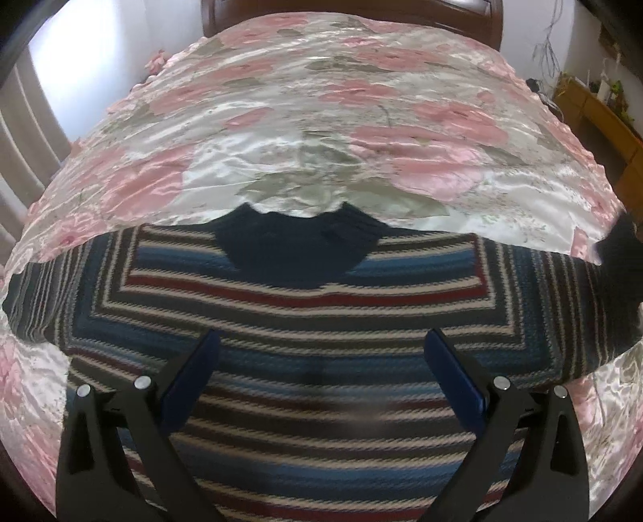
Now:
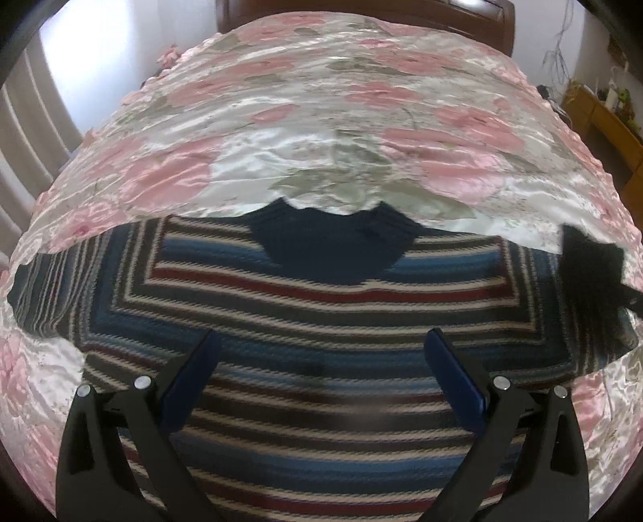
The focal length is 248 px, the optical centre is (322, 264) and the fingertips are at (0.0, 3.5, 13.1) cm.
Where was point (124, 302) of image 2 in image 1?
[102, 308]
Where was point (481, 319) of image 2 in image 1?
[451, 323]
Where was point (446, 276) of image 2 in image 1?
[413, 277]
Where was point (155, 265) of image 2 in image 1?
[130, 273]
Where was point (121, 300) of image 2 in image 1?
[100, 306]
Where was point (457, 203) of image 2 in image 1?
[429, 200]
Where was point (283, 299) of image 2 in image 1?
[242, 304]
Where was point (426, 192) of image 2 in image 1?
[396, 190]
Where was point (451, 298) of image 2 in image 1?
[418, 301]
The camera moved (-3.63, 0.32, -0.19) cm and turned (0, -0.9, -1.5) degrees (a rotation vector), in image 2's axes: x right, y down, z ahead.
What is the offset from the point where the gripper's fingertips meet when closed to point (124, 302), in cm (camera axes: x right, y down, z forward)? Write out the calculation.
In image 1: (102, 308)
Lens distortion: too large to triangulate
Depth by eye ~ 20.4 cm
Right of the camera ~ -21.5 cm
Down from the camera ~ 4.1 cm
Offset = (right, down, depth) - fingertips = (-21.5, 4.1, 20.4) - (0.0, 3.5, 13.1) = (-21.5, 0.6, 7.3) cm
Between the fingers? no
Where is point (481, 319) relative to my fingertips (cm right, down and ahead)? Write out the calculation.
In image 1: (451, 323)
Lens distortion: too large to triangulate
Depth by eye ~ 20.1 cm
Right of the camera ~ 15.5 cm
Down from the camera ~ 5.4 cm
Offset = (right, down, depth) - fingertips = (15.5, 5.4, 20.1) - (0.0, 3.5, 13.1) = (15.5, 1.9, 7.0) cm
Between the fingers? no
